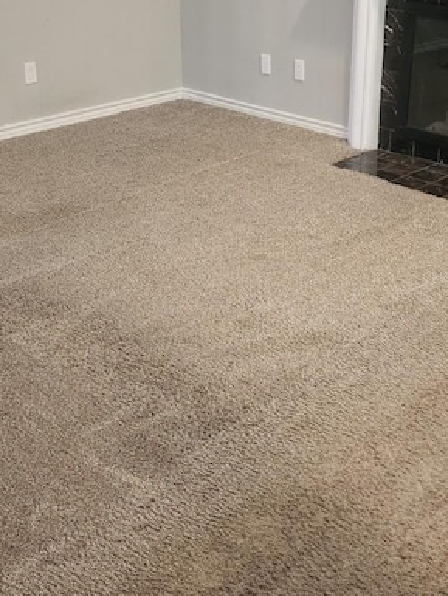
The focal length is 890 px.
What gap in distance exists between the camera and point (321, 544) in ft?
6.12

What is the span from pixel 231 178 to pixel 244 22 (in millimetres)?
1229

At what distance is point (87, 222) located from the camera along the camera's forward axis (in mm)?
3453

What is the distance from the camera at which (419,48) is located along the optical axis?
3.94 meters

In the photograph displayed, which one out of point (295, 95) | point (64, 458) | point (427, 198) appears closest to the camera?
point (64, 458)

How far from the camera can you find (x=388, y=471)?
80.8 inches

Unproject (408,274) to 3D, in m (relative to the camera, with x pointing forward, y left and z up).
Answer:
(2.96, -0.62, 0.08)

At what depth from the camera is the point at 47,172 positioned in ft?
13.1

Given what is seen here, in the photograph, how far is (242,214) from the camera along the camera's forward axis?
3481 millimetres

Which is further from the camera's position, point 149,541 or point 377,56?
point 377,56

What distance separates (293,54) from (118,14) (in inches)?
38.5

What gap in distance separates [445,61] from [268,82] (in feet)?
3.57

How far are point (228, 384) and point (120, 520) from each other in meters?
0.56

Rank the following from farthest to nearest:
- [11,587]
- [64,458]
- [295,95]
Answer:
[295,95] → [64,458] → [11,587]

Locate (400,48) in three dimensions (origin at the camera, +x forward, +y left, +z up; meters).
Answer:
(3.99, -0.82, 1.16)

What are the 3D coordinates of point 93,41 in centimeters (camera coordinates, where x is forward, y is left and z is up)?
(464, 68, 135)

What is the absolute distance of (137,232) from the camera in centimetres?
334

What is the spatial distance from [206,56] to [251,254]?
7.12 feet

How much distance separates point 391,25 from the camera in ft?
13.1

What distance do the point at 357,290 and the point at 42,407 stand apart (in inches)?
42.6

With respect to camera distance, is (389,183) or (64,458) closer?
(64,458)

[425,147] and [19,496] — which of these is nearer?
[19,496]

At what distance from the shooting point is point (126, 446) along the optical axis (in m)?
2.19
